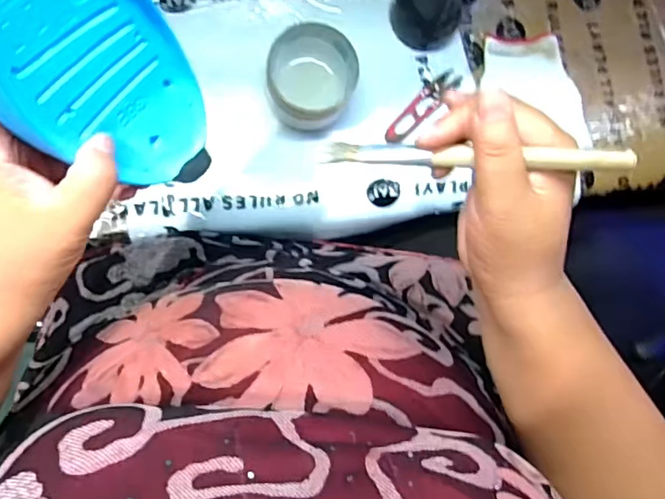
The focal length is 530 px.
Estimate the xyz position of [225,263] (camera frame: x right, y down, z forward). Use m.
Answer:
(-0.095, 0.012, 0.466)

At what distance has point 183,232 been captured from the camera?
49.7 centimetres

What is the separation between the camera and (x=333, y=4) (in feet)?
1.726

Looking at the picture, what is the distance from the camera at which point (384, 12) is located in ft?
1.761

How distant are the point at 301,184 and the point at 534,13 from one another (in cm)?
31.7

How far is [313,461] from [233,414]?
0.147 feet

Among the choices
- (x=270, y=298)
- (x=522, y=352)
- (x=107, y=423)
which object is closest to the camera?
(x=107, y=423)

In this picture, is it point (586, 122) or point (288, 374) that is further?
point (586, 122)

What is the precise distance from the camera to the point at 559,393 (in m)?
0.300

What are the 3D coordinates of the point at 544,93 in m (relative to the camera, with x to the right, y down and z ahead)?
(0.224, -0.165, 0.555)

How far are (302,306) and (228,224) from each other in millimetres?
185

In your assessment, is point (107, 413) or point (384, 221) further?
point (384, 221)

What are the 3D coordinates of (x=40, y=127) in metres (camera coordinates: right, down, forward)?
(-0.143, -0.060, 0.256)

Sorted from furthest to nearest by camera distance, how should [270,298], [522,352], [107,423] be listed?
[270,298], [522,352], [107,423]

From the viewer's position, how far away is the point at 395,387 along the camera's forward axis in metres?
0.317

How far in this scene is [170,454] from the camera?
0.705ft

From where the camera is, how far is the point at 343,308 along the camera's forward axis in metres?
0.351

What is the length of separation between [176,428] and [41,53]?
184 mm

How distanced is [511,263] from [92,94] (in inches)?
9.19

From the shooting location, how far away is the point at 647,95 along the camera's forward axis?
1.877 ft

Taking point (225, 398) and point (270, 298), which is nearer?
point (225, 398)

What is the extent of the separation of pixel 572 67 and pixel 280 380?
0.485 m

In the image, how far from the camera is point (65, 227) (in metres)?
0.264
